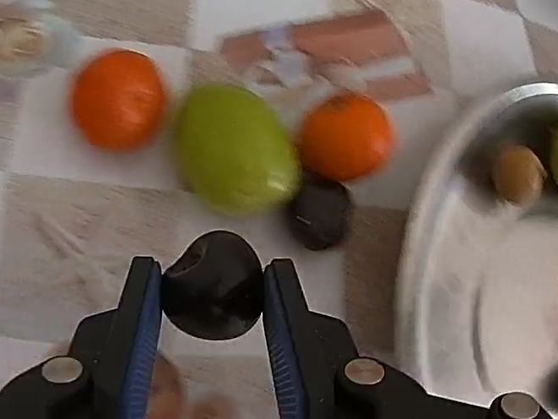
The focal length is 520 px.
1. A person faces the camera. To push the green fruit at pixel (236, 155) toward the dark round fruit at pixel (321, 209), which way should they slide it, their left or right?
left
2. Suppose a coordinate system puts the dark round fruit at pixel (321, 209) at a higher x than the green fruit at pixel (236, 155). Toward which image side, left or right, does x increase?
right
